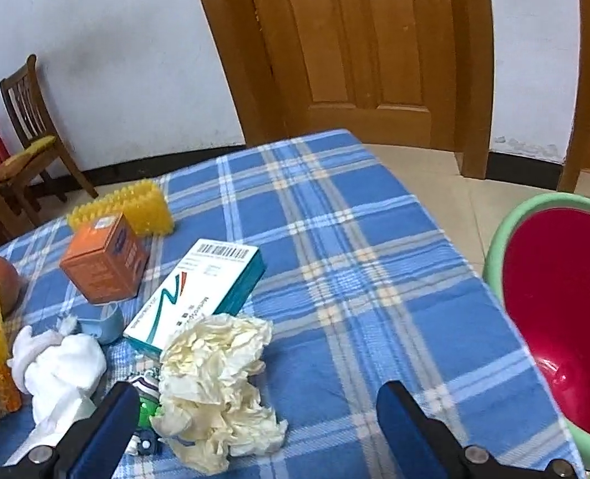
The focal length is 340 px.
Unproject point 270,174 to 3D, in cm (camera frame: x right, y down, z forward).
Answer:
(-2.3, -6.2, 32.1)

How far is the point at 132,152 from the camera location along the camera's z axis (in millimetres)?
1563

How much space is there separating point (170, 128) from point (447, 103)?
3.962 feet

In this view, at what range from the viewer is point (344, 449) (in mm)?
129

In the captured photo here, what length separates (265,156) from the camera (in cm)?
35.4

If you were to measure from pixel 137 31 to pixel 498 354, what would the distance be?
4.991 feet

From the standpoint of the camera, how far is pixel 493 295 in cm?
18.1

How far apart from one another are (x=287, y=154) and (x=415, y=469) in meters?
0.318

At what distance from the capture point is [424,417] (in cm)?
8.1

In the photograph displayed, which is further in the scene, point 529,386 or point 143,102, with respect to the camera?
point 143,102

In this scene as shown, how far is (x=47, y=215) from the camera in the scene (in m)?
1.668

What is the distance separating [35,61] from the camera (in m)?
1.152

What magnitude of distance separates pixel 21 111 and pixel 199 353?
1.999 m

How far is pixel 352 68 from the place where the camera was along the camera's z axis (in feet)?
4.245

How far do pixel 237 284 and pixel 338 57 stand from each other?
4.469 feet

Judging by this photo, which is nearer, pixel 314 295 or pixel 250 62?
pixel 314 295

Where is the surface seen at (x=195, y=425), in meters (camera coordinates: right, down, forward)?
(-0.039, 0.075, 0.118)

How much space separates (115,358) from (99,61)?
1564 mm

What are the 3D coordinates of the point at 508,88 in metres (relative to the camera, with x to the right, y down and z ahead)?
(0.755, -0.560, 0.943)

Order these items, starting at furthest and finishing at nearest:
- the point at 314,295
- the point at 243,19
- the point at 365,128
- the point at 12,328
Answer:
the point at 365,128
the point at 243,19
the point at 12,328
the point at 314,295

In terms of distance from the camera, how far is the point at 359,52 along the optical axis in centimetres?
123.6

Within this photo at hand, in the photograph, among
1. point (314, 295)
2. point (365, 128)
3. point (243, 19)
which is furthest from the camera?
point (365, 128)

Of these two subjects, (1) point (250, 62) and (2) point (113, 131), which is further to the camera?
(2) point (113, 131)
